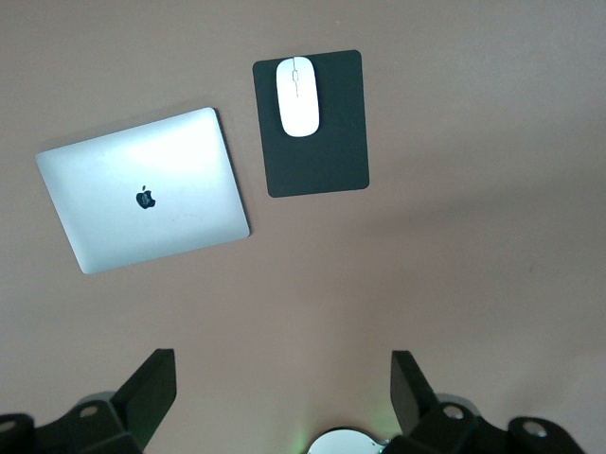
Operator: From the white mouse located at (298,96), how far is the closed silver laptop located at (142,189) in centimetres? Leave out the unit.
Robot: 29.4
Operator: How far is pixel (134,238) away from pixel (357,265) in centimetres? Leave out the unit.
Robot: 38.1
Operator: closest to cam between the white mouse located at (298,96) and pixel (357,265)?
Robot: white mouse located at (298,96)
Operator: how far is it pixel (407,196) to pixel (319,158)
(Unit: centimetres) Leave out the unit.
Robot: 15.6
